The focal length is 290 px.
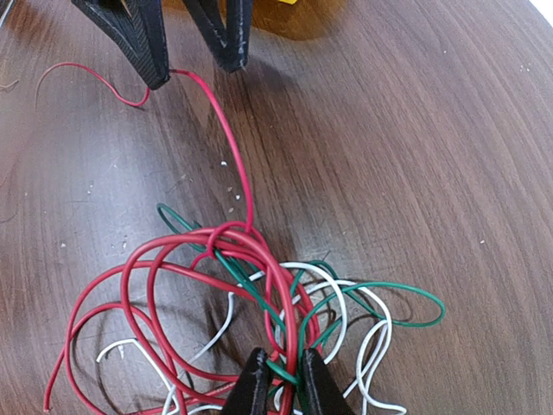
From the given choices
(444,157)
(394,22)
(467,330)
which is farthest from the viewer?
(394,22)

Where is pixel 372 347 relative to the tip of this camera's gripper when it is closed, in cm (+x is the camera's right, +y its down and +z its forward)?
(4.7, 2.0, 4.5)

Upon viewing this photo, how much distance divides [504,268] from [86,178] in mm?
275

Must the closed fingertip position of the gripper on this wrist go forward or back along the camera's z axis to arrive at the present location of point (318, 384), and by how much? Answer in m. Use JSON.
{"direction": "back", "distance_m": 0.024}

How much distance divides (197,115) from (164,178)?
4.5cm

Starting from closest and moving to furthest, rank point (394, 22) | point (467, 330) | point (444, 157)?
point (467, 330) < point (444, 157) < point (394, 22)

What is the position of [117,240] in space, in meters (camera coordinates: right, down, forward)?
(-0.096, 0.021, 0.153)

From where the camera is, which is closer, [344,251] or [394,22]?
[344,251]

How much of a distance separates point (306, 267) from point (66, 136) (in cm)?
19.1

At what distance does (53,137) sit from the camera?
173 mm

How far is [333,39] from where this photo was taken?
0.188 m

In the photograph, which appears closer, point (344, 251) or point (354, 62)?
point (344, 251)

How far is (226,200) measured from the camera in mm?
158

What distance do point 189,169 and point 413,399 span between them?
0.185 metres

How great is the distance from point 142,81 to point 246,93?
0.263 feet

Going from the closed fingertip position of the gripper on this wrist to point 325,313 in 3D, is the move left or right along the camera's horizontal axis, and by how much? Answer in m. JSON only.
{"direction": "right", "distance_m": 0.021}

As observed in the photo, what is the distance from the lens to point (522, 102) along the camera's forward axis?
17.6 cm

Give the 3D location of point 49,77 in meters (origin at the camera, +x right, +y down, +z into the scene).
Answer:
(-0.209, -0.116, 0.190)

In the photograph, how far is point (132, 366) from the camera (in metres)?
0.135

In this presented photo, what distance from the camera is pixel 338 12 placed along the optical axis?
0.196 metres

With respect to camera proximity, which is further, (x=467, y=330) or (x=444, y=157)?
(x=444, y=157)

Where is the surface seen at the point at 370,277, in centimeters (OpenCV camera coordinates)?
(4.7, 3.8, 14.7)

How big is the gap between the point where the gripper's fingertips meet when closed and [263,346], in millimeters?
51

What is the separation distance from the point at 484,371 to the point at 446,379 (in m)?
0.029

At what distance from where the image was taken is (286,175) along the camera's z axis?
0.161 meters

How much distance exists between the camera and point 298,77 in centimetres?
17.8

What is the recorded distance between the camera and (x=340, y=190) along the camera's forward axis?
159mm
